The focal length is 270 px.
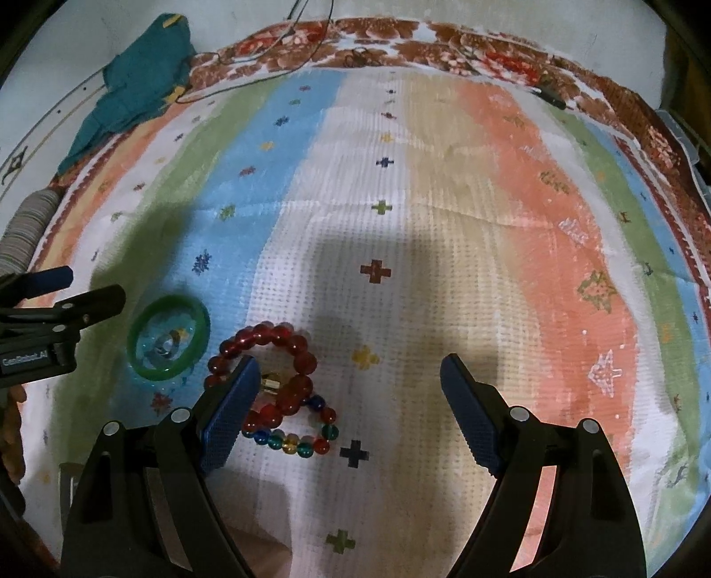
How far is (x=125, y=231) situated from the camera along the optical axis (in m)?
0.232

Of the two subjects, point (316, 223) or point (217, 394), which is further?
point (316, 223)

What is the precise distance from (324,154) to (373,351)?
202 mm

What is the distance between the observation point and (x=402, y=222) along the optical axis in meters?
0.201

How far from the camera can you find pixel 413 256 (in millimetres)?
188

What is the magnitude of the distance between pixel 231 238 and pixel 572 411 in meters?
0.294

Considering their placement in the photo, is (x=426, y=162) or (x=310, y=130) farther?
(x=310, y=130)

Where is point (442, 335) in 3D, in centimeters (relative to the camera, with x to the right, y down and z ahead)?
(5.4, 2.7, 16.0)

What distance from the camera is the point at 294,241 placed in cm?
20.1

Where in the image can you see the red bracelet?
(271, 356)

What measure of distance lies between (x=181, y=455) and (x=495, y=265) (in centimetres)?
20.5

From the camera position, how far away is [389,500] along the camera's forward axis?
0.116 meters

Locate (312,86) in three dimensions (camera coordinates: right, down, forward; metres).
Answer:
(-0.072, -0.347, 0.366)

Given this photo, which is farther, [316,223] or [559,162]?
[559,162]

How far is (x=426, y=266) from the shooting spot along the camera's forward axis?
0.603 ft

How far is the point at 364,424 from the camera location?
0.140m

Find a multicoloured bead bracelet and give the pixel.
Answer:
[296,434]

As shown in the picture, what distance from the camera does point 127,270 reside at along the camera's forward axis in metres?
0.206

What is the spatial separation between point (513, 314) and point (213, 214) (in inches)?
10.46
